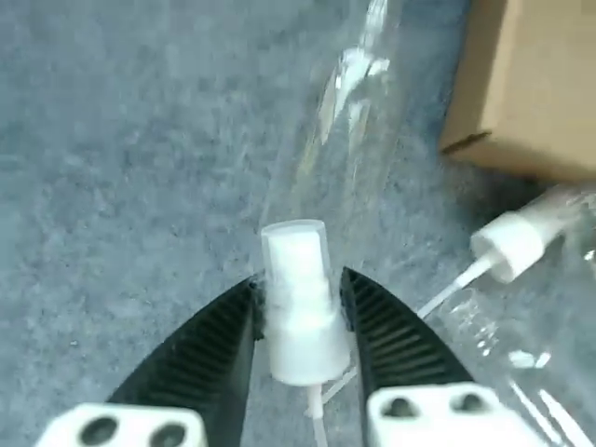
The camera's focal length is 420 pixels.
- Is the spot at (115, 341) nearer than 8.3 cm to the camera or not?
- No
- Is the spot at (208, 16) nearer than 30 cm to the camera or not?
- Yes
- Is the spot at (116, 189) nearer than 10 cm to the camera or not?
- No
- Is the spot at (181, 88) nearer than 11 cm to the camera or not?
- No
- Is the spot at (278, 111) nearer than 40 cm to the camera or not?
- Yes
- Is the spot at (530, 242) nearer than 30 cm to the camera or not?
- Yes
